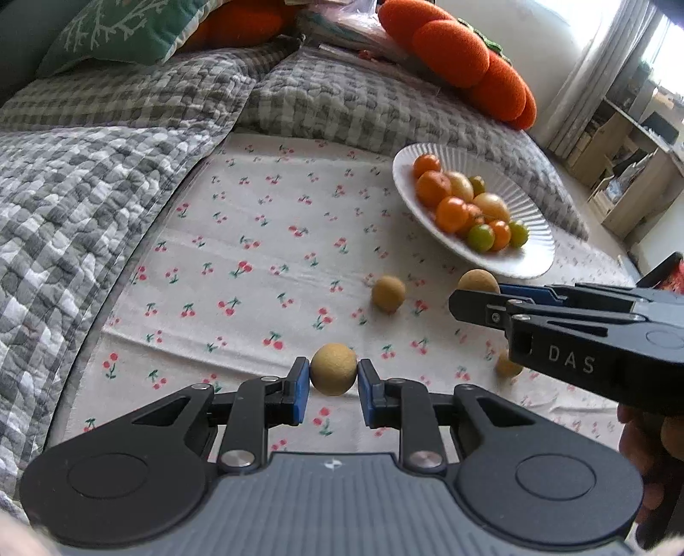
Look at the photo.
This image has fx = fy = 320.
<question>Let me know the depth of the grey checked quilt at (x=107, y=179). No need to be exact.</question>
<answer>205 millimetres</answer>
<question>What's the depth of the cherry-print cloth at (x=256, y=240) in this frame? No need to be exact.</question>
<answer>268 millimetres</answer>
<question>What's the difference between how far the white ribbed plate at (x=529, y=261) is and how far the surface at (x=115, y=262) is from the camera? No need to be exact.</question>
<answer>93 millimetres</answer>
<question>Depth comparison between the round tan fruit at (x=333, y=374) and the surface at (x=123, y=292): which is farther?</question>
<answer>The surface at (x=123, y=292)</answer>
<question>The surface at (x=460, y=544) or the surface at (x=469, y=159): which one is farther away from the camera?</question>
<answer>The surface at (x=469, y=159)</answer>
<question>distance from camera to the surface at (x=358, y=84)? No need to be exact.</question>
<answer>368 millimetres</answer>
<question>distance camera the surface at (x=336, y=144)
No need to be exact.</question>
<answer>375 millimetres</answer>
